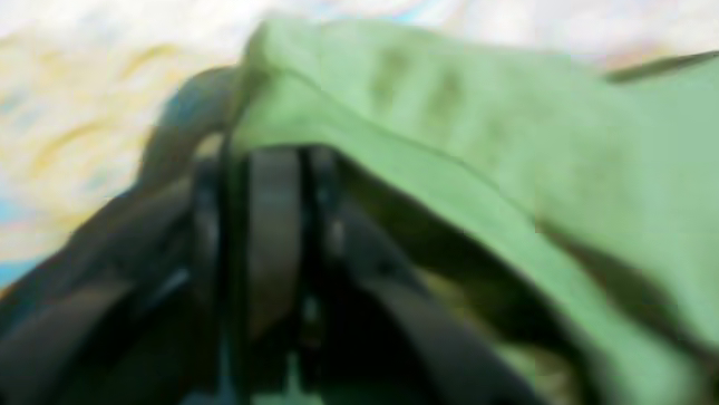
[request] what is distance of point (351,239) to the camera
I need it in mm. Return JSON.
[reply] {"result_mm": 92}
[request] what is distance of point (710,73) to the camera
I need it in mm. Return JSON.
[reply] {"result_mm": 281}
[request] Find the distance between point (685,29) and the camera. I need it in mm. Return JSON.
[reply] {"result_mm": 284}
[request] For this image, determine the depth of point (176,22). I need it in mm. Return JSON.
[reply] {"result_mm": 158}
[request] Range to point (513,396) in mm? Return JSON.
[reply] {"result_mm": 69}
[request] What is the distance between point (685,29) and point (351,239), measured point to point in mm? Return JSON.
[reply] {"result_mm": 248}
